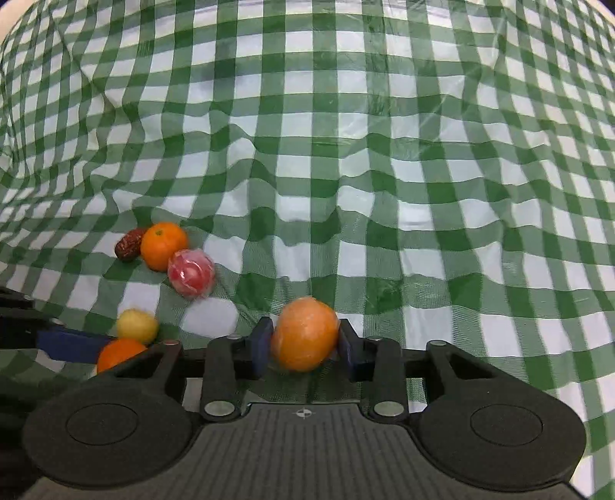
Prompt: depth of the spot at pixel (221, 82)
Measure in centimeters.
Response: 29.4 centimeters.

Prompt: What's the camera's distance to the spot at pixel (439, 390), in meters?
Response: 0.066 meters.

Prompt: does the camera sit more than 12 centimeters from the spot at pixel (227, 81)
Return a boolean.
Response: True

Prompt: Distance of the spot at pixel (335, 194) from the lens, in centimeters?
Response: 23.7 centimeters.

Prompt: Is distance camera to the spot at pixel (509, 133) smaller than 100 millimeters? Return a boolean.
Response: False

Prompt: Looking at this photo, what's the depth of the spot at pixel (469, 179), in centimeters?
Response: 23.6 centimeters.

